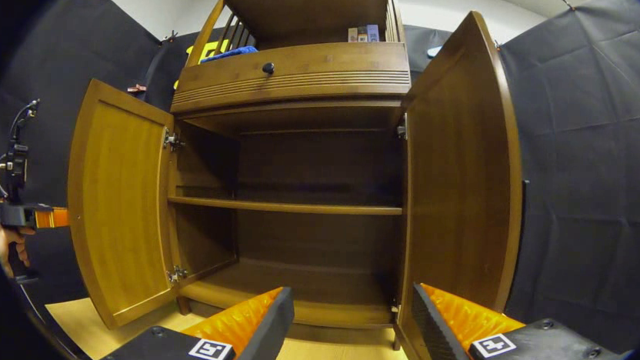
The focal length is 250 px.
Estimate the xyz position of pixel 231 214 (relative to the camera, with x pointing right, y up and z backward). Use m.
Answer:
(-0.309, -0.134, -0.816)

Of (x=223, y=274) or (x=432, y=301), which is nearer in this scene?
(x=432, y=301)

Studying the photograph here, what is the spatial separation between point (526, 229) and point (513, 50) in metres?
1.050

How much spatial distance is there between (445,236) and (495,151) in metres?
0.137

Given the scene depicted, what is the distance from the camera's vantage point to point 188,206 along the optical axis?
0.594 m

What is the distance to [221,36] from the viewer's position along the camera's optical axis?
69.4cm

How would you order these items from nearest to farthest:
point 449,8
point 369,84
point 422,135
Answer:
point 422,135, point 369,84, point 449,8

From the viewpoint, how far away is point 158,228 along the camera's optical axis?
481 millimetres

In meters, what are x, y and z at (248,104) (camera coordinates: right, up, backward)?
(-0.158, 0.183, -0.495)

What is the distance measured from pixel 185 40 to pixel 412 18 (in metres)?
1.368

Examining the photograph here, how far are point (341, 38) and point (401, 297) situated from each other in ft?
3.379

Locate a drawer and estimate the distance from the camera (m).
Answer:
(292, 75), 0.473 m

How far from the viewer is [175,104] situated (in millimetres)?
528

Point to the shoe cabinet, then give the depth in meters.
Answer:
(315,171), 0.758 meters

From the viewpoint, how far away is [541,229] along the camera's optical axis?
2.224ft

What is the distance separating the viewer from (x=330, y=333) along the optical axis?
51.8 cm

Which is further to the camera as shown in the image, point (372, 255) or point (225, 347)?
point (372, 255)

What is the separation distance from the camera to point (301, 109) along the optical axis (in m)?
0.491

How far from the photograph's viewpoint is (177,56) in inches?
40.16
